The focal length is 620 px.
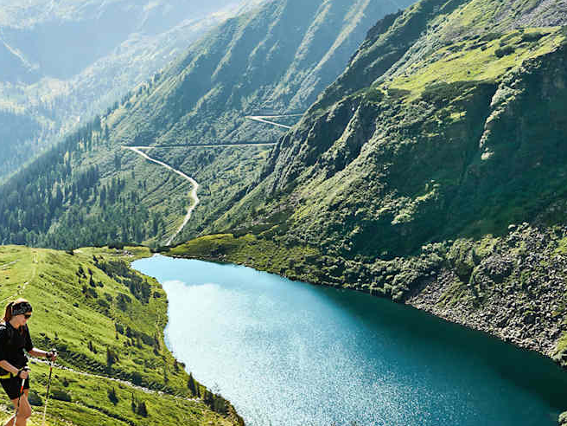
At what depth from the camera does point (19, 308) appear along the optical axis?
54.1 ft

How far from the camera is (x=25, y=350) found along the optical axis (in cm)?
1693

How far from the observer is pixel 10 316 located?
16.5 metres

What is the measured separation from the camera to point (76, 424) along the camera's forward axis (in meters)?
62.8

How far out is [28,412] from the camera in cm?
1752

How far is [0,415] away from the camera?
70.4ft
